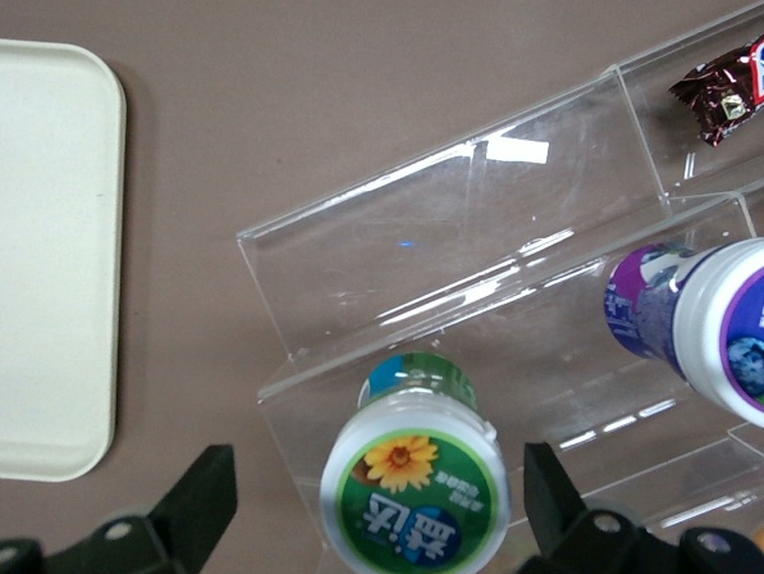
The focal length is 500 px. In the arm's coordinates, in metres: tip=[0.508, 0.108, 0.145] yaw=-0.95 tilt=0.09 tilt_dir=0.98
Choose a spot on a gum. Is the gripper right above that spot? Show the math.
Gum: at (413, 504)
Spot straight below the gripper: (384, 448)
Error right in the picture ~ 0.010 m
Error up in the picture ~ -0.010 m
Picture right, in the arm's axes = (cos(yaw), sin(yaw)) = (cos(-0.95), sin(-0.95)) = (0.582, -0.813)
Picture up, in the arm's axes = (-sin(yaw), cos(yaw)) = (0.813, 0.582)
Move = error right * picture right + error up * picture up = 0.010 * (0.582, -0.813) + (-0.010) * (0.813, 0.582) = (-0.002, -0.014) m
Target = tip + move = (0.508, 0.108) + (-0.002, -0.014) = (0.506, 0.094) m
Distance to move = sqrt((-0.002)**2 + (-0.014)**2) = 0.014 m
Lined up (within 0.02 m)? 0.014 < 0.02, so yes
